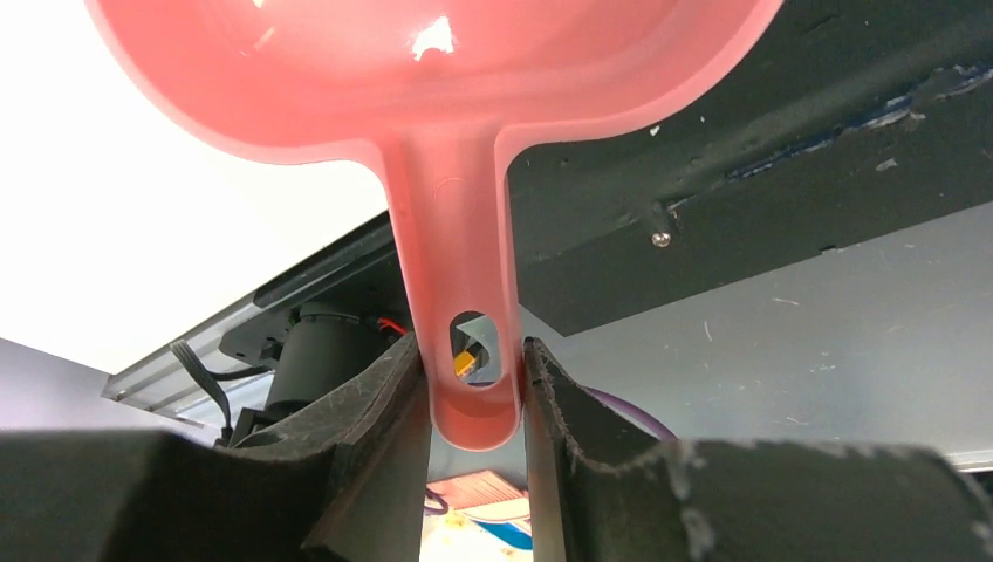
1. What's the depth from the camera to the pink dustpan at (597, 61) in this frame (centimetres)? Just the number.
11.3
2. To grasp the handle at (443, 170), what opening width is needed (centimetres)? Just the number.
2.5
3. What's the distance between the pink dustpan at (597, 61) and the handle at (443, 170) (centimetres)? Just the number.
4.3
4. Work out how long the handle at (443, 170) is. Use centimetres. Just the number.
7.2
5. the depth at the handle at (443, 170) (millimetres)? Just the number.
107
